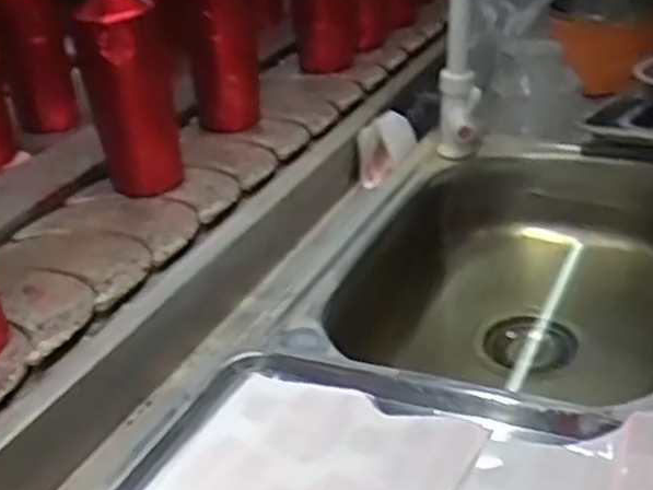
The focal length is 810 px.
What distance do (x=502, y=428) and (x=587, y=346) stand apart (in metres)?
0.235

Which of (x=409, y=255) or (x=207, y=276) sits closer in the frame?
(x=207, y=276)

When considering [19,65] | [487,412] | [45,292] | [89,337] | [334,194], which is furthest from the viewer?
[19,65]

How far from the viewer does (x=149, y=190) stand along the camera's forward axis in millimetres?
846

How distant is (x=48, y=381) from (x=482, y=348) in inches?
15.15

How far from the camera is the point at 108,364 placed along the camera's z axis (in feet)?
1.956

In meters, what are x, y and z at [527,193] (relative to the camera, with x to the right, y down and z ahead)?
(0.227, -0.057, 0.930)

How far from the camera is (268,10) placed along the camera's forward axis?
1345mm

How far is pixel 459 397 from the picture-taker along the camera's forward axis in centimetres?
53.8

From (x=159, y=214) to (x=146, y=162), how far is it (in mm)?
68

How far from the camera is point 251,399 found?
0.564m

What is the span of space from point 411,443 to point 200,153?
1.660 feet

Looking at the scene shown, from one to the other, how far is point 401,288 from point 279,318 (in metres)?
0.288

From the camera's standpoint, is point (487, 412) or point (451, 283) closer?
point (487, 412)

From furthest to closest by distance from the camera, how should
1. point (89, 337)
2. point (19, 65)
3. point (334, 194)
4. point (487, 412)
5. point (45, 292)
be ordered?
1. point (19, 65)
2. point (334, 194)
3. point (45, 292)
4. point (89, 337)
5. point (487, 412)

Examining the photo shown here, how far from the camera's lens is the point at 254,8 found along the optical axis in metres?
1.354

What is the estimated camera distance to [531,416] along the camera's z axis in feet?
1.697

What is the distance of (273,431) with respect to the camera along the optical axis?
533 millimetres

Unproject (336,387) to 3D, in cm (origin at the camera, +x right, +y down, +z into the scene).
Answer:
(0.7, 10.1, 56.7)

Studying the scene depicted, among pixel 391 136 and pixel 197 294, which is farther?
pixel 391 136

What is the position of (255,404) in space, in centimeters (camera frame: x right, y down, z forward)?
(-5.0, 11.1, 55.7)

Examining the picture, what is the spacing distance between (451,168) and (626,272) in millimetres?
215

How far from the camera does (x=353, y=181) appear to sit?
938 mm
